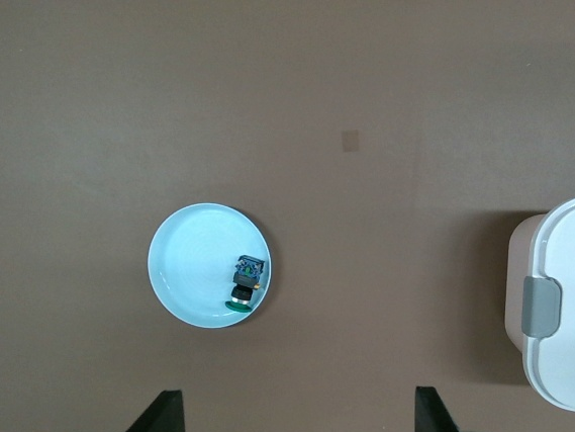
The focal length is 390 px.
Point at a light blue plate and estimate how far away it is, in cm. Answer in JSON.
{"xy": [198, 243], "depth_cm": 58.6}
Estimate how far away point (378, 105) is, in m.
0.553
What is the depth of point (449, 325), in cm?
57.5
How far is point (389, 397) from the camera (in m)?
0.591
